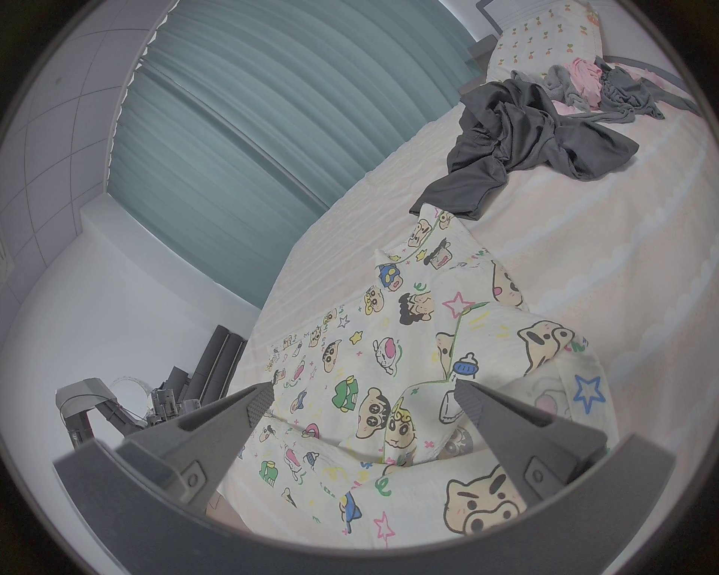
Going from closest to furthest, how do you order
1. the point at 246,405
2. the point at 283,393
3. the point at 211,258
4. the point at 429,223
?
the point at 246,405, the point at 429,223, the point at 283,393, the point at 211,258

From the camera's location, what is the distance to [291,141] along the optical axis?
107.5 centimetres

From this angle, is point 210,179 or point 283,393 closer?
point 283,393

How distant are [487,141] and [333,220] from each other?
764 millimetres

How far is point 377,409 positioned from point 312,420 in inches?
4.69

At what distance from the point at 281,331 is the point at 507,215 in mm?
587

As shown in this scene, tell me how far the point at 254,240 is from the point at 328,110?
4.080 ft

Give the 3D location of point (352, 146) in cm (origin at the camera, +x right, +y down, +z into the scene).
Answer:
(-4.5, -94.2, 110.7)

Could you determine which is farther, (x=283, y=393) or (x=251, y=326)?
(x=251, y=326)

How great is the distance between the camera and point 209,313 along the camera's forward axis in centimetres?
198.6

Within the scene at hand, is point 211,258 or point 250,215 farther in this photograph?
point 211,258

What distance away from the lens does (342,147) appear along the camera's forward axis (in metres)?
1.114

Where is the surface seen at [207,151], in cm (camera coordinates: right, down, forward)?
(-117.5, -105.6, 104.5)

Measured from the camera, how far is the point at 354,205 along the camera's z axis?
0.785 meters

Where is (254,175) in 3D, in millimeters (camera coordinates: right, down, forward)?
(-795, -857, 1225)

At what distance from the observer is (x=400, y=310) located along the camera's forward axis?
23.0 cm

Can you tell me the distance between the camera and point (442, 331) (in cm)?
14.9

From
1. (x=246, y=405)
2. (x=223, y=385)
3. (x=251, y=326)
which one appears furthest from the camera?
(x=251, y=326)

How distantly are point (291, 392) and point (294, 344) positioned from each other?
0.380 ft

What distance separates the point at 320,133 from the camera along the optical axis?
1049 millimetres

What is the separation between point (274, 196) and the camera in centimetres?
135.2

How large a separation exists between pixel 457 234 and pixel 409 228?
139 millimetres

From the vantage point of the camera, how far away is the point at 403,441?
0.124m
